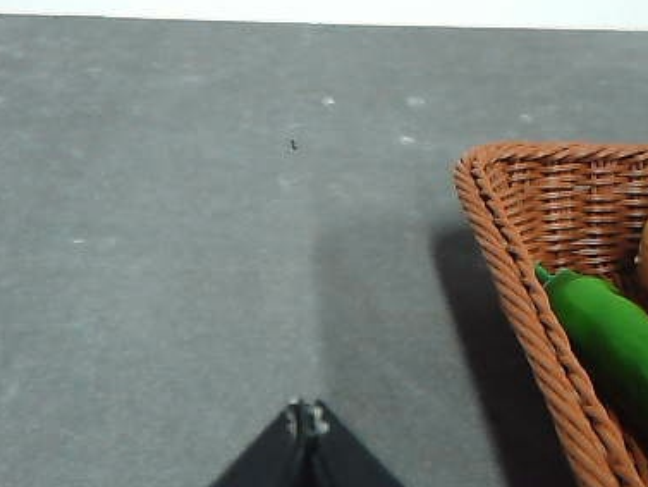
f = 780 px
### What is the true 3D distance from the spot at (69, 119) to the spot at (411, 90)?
255 mm.

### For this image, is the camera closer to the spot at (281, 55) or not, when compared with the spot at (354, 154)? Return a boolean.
False

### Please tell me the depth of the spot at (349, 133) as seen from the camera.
534 mm.

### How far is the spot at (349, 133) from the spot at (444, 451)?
290 mm.

